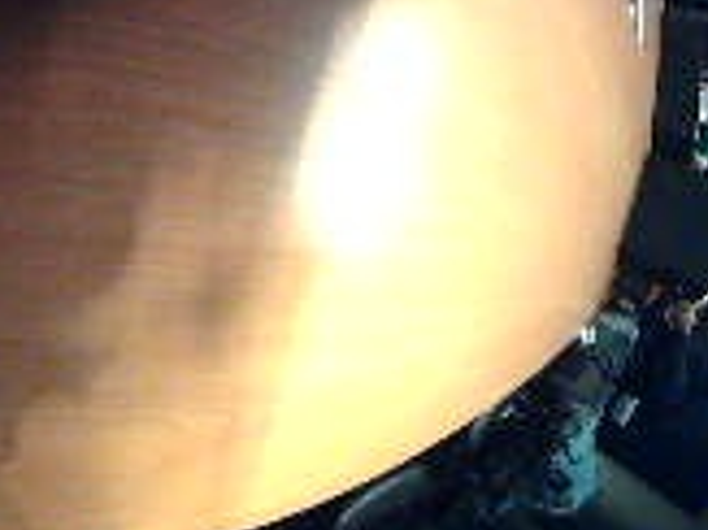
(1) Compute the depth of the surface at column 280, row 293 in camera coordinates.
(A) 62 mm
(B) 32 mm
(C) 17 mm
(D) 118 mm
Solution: D
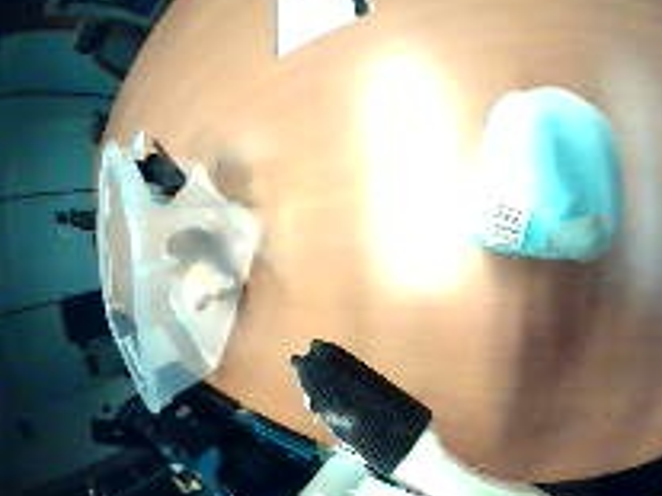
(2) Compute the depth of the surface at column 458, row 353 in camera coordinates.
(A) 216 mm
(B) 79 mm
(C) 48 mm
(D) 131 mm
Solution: A
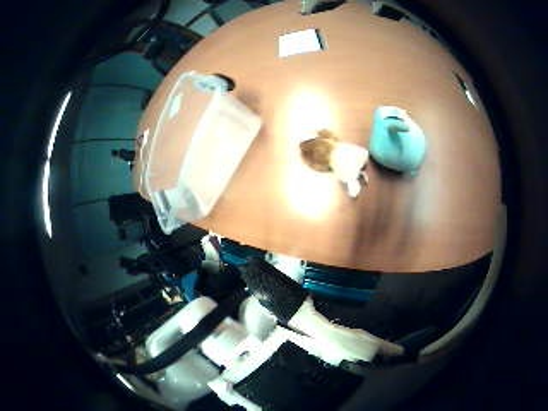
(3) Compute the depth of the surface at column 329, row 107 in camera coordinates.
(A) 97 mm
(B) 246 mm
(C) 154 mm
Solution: B
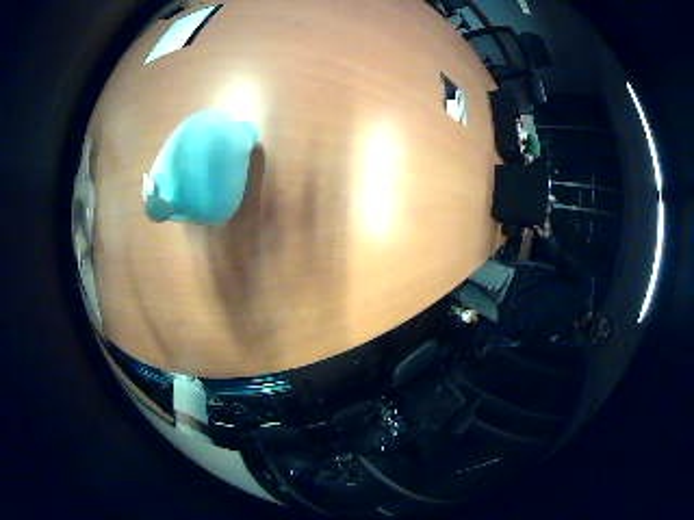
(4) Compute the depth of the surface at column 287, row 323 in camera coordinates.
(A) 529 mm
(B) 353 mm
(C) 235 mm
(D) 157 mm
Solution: C
